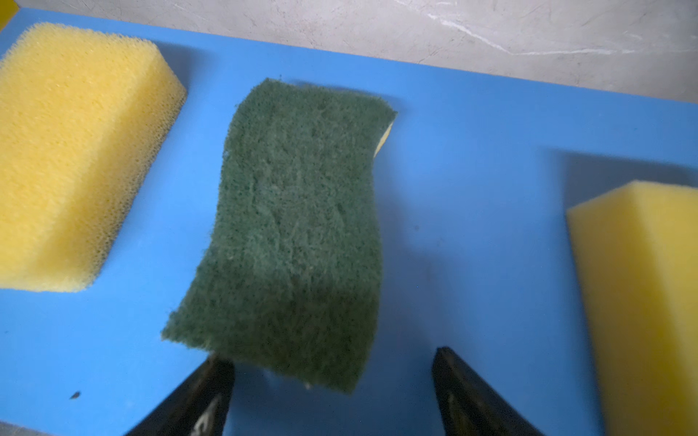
Tell me which of point x=422, y=60 and point x=148, y=242 sits nearer to the lens. Return JSON.
Answer:
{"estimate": "point x=148, y=242"}
What depth would a depth sensor at the camera report for point x=225, y=114? Report lengths in metres. A rough figure will do. Return JSON.
Answer:
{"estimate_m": 0.14}
Quick one: depth of point x=586, y=364? Report lengths in metres. A rough figure will do. Return JSON.
Answer:
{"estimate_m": 0.10}
For this photo, is point x=573, y=105 or point x=109, y=324 closer to the camera? Return JSON.
Answer:
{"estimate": "point x=109, y=324"}
Distance of point x=212, y=206 from the lens? Report lengths in metres. A rough figure will do. Return JSON.
Answer:
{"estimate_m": 0.12}
What's the straight distance from point x=225, y=114 over to point x=422, y=60? Report lengths in metres. A rough figure will do. Return JSON.
Answer:
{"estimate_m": 0.27}
